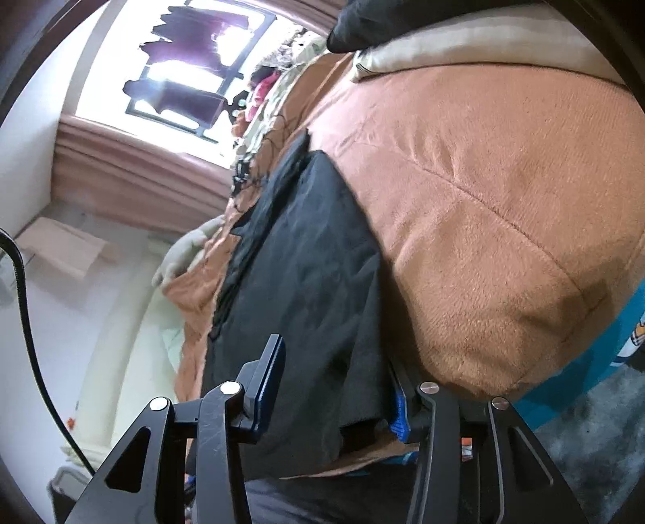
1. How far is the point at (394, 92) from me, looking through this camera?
21 centimeters.
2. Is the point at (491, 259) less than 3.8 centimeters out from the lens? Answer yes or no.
No.
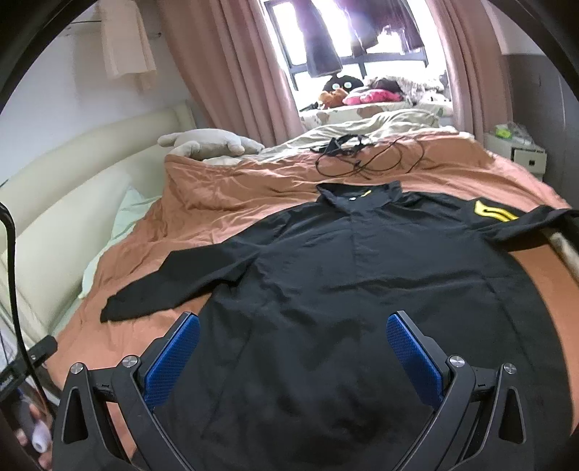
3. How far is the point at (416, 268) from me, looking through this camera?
31 centimeters.
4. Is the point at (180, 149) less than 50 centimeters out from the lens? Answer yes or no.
No.
